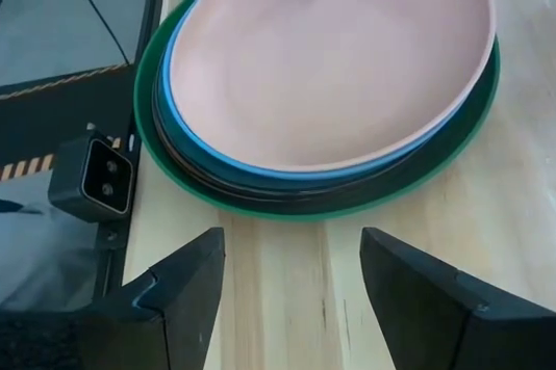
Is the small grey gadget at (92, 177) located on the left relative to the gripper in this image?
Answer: yes
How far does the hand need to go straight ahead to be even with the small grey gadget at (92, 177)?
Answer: Close to 10.3 centimeters.
